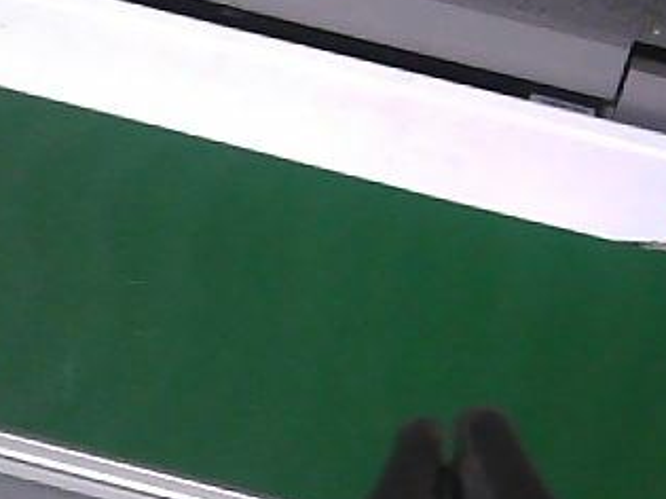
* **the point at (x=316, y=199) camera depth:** 39.5 cm
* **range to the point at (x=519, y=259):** 38.2 cm
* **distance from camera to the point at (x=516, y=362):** 34.6 cm
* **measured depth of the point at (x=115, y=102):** 53.5 cm
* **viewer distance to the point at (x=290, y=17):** 58.9 cm
